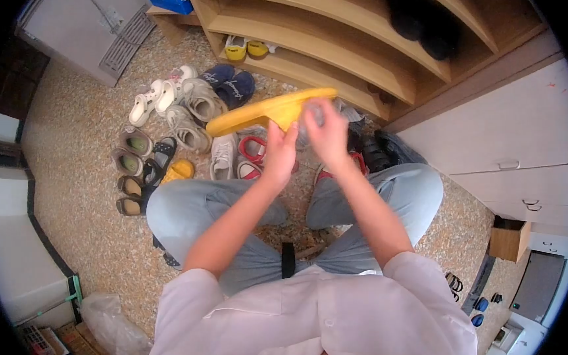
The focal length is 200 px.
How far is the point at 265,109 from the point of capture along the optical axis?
321 millimetres

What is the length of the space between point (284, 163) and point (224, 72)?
2.011 ft

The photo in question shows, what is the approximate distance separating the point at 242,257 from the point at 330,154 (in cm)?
27.3

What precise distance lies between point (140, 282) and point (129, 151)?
63.0 centimetres

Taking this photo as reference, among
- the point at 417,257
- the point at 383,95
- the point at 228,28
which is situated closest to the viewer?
the point at 417,257

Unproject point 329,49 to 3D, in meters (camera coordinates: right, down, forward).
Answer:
(0.145, -0.403, 0.532)

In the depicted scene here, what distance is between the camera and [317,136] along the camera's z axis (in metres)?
0.32

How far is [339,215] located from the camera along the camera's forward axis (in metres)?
0.56

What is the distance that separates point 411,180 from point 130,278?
3.938 feet

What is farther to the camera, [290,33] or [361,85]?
[361,85]

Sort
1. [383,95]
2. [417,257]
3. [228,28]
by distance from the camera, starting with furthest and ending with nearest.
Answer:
[383,95] > [228,28] > [417,257]

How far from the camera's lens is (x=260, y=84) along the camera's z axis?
2.499 feet

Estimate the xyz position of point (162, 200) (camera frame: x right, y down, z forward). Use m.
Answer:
(-0.221, 0.042, 0.320)

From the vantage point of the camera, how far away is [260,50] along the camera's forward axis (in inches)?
25.57

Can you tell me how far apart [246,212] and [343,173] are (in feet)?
0.56

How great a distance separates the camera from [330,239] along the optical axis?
2.095 ft

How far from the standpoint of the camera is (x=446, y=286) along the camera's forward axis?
213 millimetres

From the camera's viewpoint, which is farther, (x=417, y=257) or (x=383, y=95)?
(x=383, y=95)

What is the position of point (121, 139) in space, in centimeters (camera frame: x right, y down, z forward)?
(-71.4, -16.9, 66.8)

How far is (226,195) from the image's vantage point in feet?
1.43

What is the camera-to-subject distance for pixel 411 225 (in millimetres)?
363

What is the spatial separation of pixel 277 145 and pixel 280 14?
54.2cm

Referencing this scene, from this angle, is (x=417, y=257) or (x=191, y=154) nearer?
(x=417, y=257)
